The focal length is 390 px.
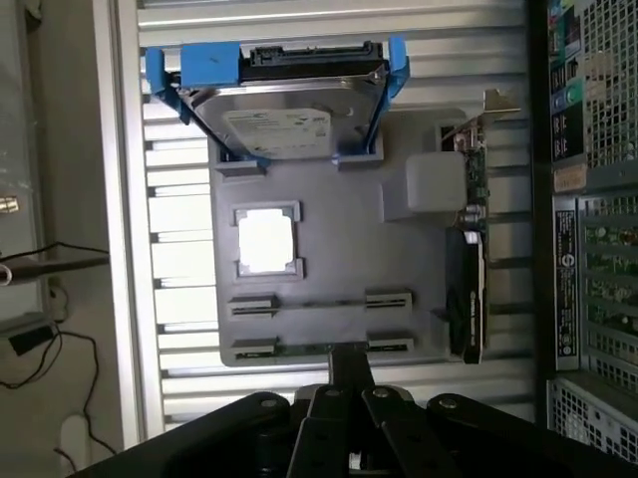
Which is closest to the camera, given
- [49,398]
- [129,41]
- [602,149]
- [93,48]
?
[602,149]

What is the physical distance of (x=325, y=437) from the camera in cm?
8.4

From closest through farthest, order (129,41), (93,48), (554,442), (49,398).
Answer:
(554,442) < (129,41) < (93,48) < (49,398)

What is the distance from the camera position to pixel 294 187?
1.074 feet

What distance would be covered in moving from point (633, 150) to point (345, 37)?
229 mm

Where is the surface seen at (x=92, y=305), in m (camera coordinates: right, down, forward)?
(-0.698, 0.191, 1.201)

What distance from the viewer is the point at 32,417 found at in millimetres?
1222

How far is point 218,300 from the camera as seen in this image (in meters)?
0.332

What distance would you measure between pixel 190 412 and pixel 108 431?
1.123 meters

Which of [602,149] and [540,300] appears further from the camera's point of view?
[540,300]

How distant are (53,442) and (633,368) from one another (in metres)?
1.522

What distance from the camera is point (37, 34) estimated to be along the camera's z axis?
1.141m

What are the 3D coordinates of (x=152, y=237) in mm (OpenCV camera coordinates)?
(-145, -5, 341)

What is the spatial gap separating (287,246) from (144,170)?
0.471 feet

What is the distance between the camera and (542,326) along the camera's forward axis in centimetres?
32.1

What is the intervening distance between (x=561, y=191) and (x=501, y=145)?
0.061 m

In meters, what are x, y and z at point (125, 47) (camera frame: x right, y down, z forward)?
(-0.166, -0.169, 0.334)

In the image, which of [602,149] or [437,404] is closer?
[437,404]

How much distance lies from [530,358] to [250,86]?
316 millimetres

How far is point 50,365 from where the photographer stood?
47.78 inches

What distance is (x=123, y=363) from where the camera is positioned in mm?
338

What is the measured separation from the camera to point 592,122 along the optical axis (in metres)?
0.266

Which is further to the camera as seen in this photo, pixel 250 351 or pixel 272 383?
pixel 272 383
